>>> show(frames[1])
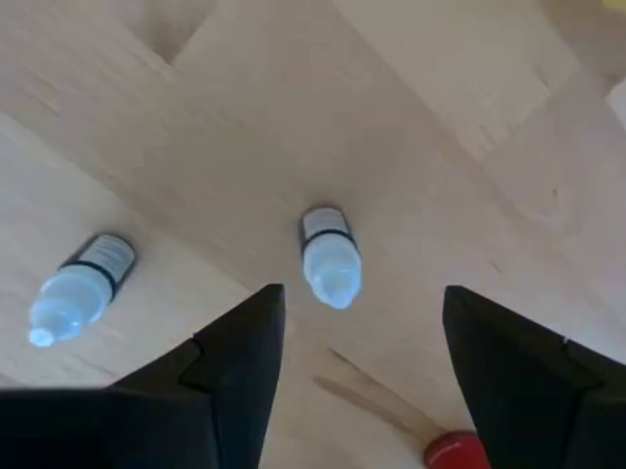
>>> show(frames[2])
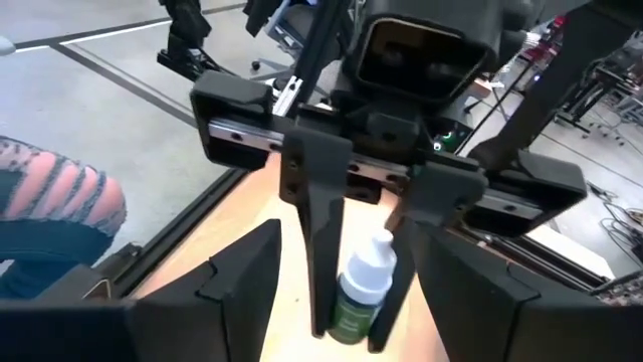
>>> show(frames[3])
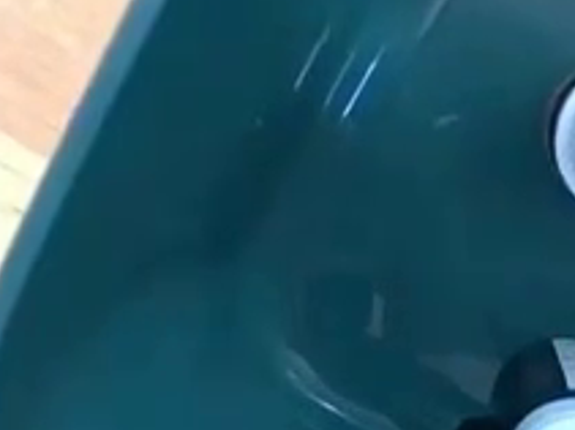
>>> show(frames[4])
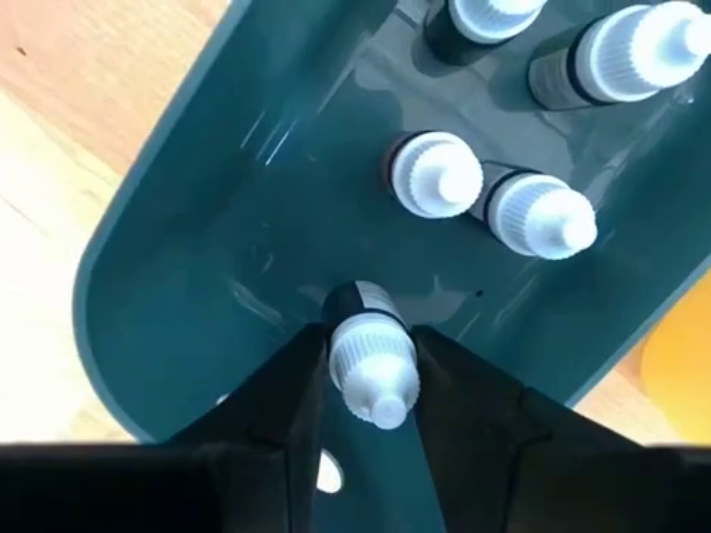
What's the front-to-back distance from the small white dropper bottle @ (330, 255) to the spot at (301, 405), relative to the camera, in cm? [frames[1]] 7.0cm
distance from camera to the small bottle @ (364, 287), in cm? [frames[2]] 11.0cm
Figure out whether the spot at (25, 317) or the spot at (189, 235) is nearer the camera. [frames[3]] the spot at (25, 317)
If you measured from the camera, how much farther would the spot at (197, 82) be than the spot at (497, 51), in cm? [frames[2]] 2.6cm
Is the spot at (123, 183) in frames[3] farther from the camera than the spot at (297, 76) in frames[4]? no
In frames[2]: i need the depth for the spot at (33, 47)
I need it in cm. 182.3cm
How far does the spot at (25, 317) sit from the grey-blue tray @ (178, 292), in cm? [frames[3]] 3.7cm
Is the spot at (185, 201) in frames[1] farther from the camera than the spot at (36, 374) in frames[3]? yes
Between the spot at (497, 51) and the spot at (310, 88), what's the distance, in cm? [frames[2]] 46.8cm
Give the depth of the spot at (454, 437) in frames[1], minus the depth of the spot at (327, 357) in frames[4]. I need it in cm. 10.4cm
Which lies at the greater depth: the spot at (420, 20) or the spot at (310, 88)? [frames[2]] the spot at (310, 88)
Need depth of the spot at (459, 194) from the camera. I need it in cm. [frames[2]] 13.7cm
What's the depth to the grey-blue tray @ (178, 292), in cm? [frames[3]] 12.2cm
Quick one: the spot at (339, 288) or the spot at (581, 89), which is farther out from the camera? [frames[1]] the spot at (581, 89)
